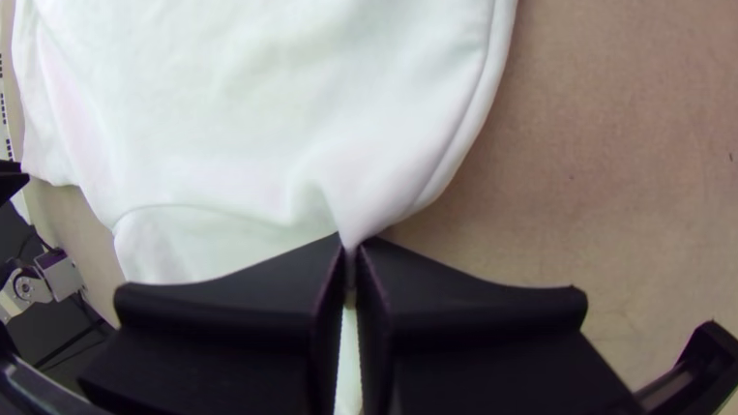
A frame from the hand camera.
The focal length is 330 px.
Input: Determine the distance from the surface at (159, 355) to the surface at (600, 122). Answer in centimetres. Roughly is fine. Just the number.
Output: 12
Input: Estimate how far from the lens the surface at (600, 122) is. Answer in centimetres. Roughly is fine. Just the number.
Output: 8
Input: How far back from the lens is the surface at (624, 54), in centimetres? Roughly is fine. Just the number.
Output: 7
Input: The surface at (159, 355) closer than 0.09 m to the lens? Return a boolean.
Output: true
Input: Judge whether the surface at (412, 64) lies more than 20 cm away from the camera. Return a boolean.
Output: false
